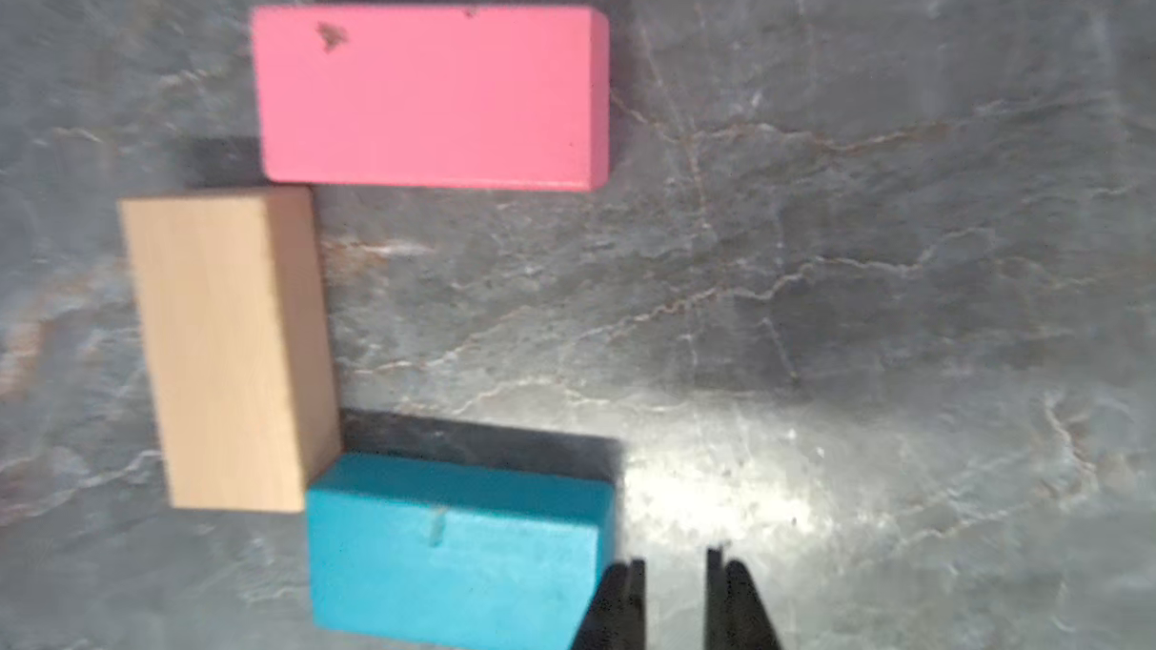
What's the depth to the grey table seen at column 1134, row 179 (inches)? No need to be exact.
5

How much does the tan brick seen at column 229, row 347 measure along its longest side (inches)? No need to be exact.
2

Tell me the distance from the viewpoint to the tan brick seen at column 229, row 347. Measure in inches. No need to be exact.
5

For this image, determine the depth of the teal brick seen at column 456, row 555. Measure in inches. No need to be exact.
5

